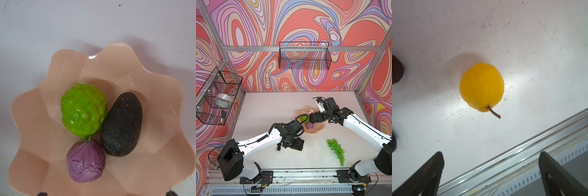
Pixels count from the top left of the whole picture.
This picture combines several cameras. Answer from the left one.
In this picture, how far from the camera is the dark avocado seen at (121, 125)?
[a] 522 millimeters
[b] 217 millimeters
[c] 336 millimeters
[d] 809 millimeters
b
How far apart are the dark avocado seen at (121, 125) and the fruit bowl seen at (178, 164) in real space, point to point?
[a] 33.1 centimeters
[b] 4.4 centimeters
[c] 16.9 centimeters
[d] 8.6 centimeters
d
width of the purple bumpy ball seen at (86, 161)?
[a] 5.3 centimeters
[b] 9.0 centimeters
a
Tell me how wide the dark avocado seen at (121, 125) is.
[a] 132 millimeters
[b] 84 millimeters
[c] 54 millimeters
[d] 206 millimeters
c
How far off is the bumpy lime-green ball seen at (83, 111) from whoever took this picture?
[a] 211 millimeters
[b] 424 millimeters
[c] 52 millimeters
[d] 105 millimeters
a
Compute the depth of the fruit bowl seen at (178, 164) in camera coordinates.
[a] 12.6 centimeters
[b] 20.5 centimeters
b
